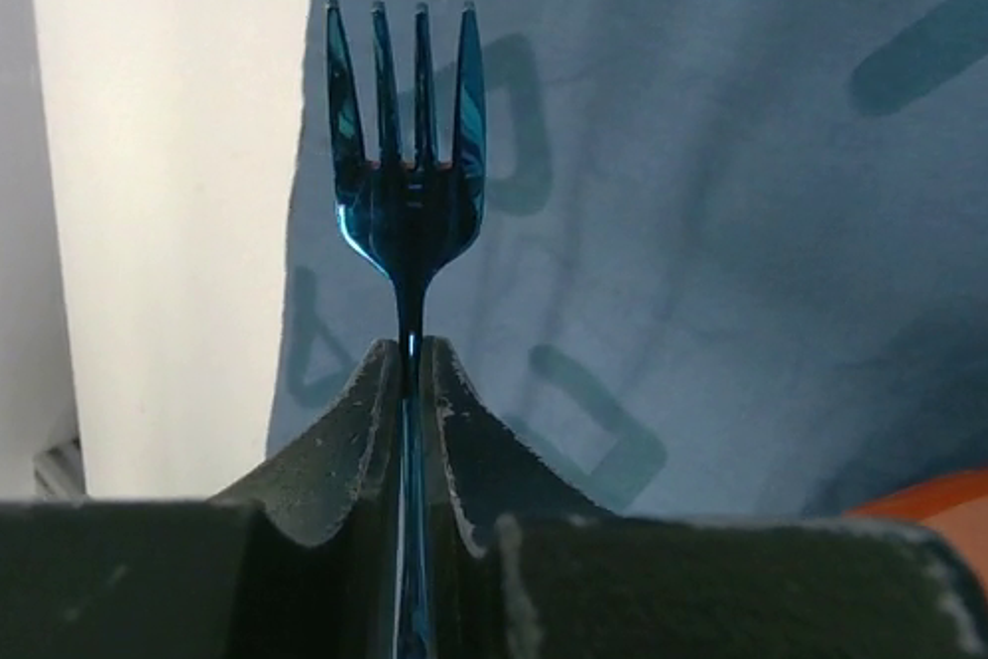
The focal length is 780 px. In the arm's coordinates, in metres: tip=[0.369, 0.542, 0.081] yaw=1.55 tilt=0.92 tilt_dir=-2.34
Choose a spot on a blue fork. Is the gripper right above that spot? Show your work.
Blue fork: at (407, 215)
Going straight down, the gripper lands at: (571, 283)
Offset right in the picture ≈ 0.001 m
Offset up in the picture ≈ 0.028 m
Picture right, in the arm's axes = (cos(yaw), sin(yaw)) = (cos(1.55), sin(1.55)) = (0.021, 1.000)
Picture up, in the arm's axes = (-sin(yaw), cos(yaw)) = (-1.000, 0.021)
Move = offset right * picture right + offset up * picture up = 0.001 * (0.021, 1.000) + 0.028 * (-1.000, 0.021) = (-0.028, 0.002) m
Target = tip + move = (0.369, 0.542) + (-0.028, 0.002) = (0.341, 0.544) m
Distance to move = sqrt((-0.028)^2 + 0.002^2) = 0.028 m
Lined up (within 0.02 m)? 0.028 >= 0.02, so no
